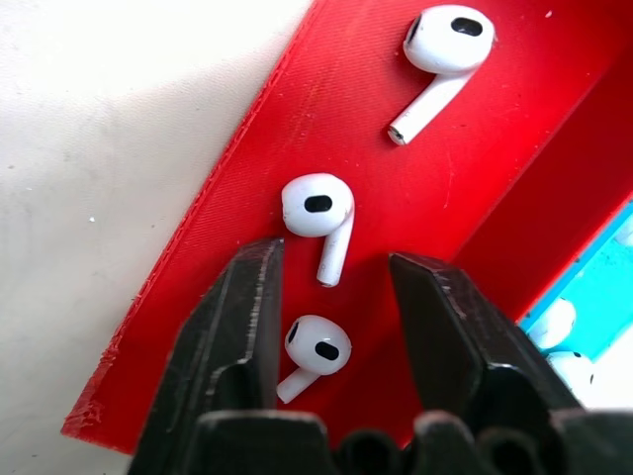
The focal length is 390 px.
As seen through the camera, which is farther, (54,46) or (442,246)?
(442,246)

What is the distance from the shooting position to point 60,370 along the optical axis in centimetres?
10.7

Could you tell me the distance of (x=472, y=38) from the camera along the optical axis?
0.258 feet

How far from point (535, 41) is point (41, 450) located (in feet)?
0.582

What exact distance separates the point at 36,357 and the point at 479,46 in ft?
0.442

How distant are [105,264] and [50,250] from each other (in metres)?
0.013

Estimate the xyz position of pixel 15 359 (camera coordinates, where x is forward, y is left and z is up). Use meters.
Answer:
(0.105, 0.081, -0.033)

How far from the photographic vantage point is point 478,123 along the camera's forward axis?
0.099 metres

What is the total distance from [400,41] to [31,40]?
0.266 feet

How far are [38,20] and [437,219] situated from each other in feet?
0.342

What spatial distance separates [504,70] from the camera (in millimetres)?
96

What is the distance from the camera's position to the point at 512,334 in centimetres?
6.8

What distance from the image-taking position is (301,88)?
9.0 cm

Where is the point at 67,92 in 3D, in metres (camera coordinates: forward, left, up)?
(0.087, 0.055, 0.033)

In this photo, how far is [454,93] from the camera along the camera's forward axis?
0.295ft

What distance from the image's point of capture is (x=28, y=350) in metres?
0.104

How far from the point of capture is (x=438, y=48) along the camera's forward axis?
81 mm

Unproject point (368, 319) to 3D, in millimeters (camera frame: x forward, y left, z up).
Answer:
(112, -16, -24)

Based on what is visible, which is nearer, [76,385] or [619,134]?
[619,134]

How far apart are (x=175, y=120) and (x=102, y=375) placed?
64mm

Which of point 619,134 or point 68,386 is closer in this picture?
point 619,134
